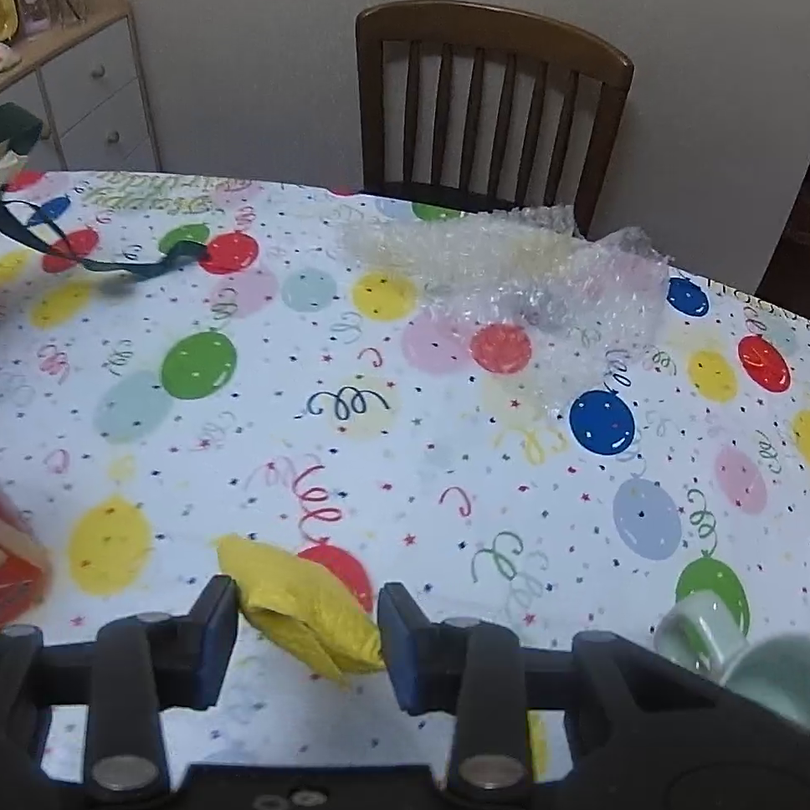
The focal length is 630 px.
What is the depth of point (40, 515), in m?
0.282
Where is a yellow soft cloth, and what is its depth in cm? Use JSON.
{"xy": [294, 600], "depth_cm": 14.8}
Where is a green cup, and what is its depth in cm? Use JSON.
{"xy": [796, 675], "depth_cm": 16.0}
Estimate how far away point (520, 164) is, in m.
0.935
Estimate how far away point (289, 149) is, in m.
1.079
